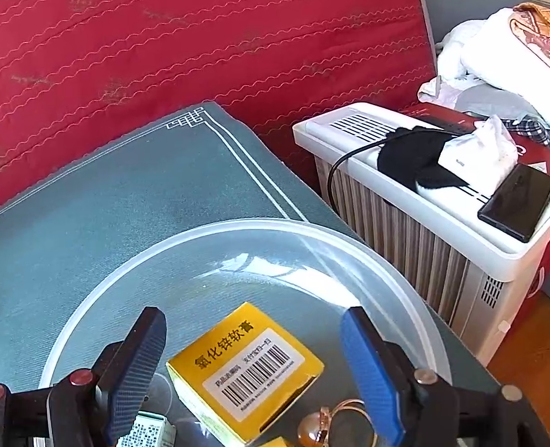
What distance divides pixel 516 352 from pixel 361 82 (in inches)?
35.33

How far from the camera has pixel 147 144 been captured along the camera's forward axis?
0.489m

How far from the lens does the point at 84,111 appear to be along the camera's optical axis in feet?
1.848

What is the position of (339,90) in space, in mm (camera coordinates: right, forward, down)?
(172, 784, -345)

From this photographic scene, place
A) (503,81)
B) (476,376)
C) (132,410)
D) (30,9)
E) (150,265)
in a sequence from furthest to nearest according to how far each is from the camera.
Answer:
(503,81)
(30,9)
(150,265)
(476,376)
(132,410)

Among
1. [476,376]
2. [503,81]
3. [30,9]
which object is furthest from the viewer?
[503,81]

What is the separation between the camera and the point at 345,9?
2.287 feet

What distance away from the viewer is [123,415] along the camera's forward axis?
6.7 cm

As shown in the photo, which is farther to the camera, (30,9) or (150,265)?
(30,9)

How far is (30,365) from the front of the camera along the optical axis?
7.66 inches

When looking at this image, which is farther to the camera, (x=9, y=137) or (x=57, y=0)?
(x=9, y=137)

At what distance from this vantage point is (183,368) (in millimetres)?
107

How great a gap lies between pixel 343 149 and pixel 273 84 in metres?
0.270

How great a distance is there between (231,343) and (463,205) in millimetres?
368

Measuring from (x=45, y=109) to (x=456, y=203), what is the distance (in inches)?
29.91

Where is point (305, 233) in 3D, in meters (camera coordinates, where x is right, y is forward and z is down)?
(0.018, 0.193, 0.006)

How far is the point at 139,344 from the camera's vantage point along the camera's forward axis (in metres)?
0.087

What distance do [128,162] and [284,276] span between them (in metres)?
0.355

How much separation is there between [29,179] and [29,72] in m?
0.237

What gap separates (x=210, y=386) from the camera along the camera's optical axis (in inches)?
4.07

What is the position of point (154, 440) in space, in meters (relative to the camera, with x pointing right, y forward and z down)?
(-0.056, 0.123, 0.106)

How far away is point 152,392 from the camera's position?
16.6 centimetres

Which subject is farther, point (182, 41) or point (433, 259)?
point (182, 41)
